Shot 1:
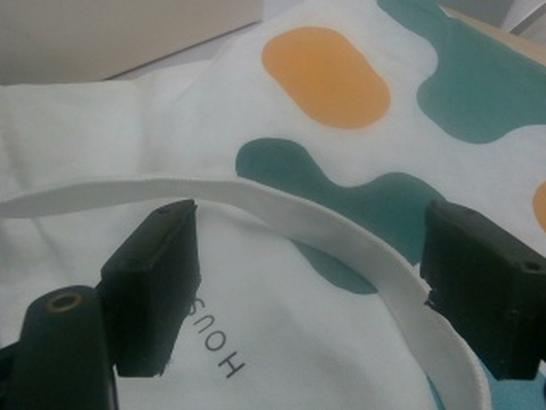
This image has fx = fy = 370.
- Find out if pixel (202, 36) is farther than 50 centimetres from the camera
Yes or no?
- no
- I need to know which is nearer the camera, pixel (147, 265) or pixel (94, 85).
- pixel (147, 265)
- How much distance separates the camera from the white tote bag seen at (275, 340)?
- 16.2 centimetres
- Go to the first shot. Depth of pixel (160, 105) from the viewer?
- 24.6 centimetres
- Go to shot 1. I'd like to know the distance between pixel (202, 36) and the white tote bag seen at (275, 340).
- 29.0 centimetres
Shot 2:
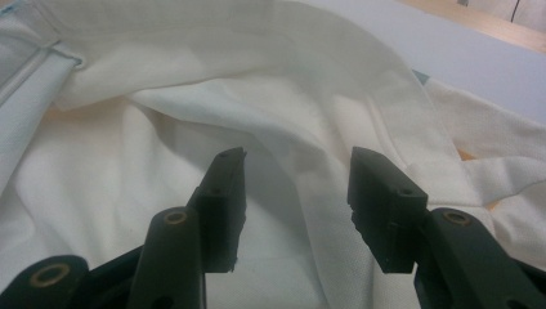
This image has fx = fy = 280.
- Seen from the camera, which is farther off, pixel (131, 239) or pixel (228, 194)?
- pixel (131, 239)
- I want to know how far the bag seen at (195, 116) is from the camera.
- 16.9 centimetres
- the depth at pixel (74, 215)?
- 15.2 centimetres
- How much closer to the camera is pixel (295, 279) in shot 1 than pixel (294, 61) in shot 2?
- 3.5 centimetres
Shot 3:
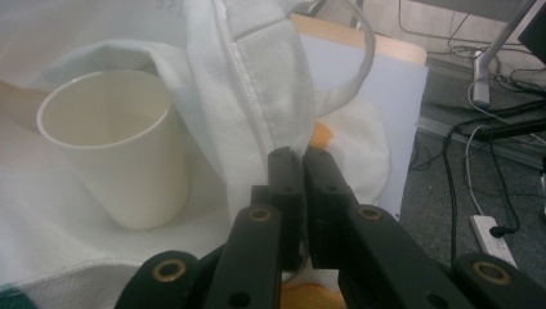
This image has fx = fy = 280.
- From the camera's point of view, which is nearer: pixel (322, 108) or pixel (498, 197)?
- pixel (322, 108)
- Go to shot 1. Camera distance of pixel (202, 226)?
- 19.5 centimetres
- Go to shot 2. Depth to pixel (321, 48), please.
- 18.7 centimetres
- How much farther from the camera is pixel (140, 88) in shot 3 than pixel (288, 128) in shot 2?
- 3.4 centimetres
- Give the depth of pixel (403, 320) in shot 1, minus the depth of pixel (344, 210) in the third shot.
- 8.3 centimetres
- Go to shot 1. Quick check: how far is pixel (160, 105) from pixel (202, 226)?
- 9.9 centimetres
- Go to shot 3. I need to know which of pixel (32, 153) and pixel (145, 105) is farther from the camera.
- pixel (32, 153)
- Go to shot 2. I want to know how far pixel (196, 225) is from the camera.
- 6.7 centimetres
